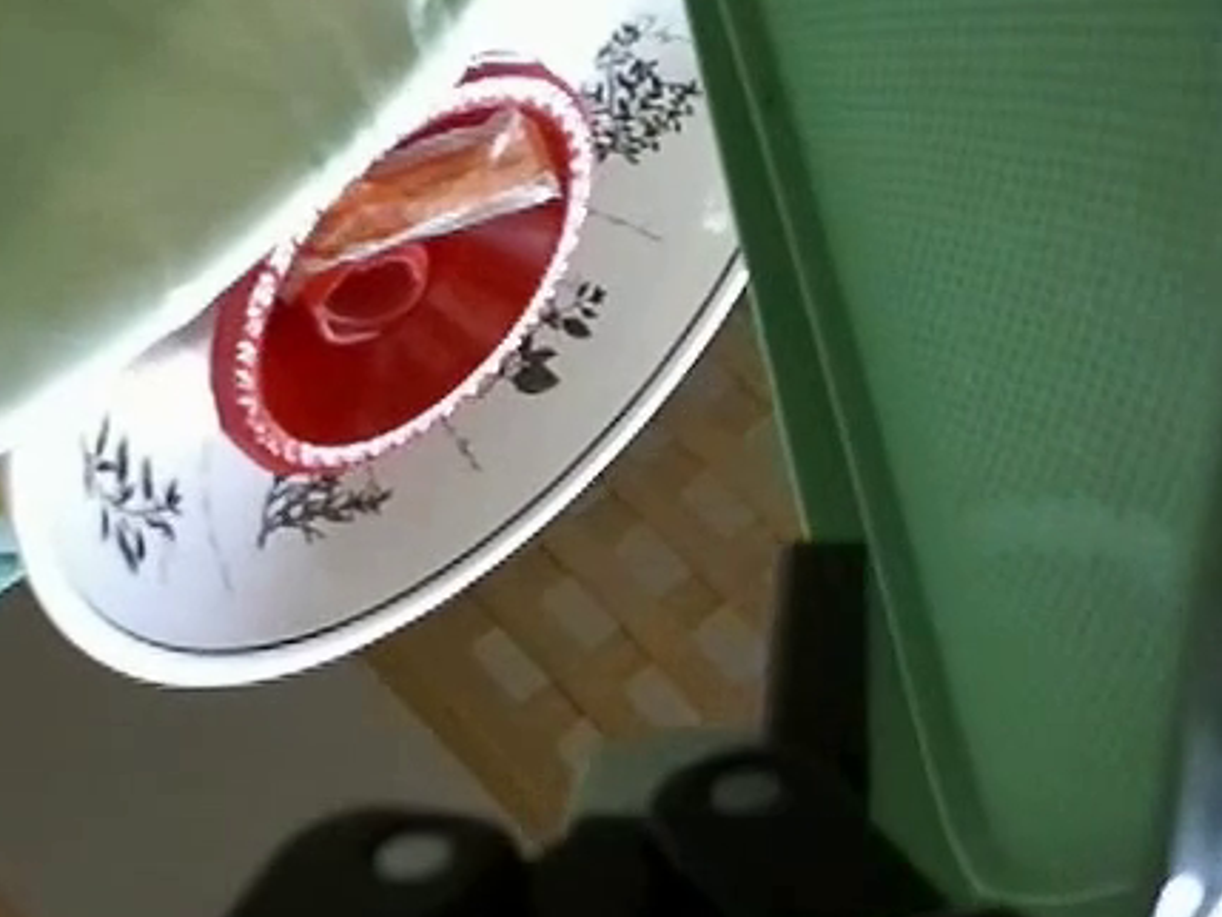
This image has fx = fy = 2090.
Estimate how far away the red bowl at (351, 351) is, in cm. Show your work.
Actual size ≈ 14.3 cm
Edges: (236, 445), (588, 130)
Apparent size = √((588 − 236)² + (445 − 130)²) = 472 px
Depth = focal length × actual size ÷ apparent size = 2090 × 14.3 ÷ 472 = 63.3 cm
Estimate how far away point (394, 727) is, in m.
1.04
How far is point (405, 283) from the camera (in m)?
0.66
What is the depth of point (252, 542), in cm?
69.3
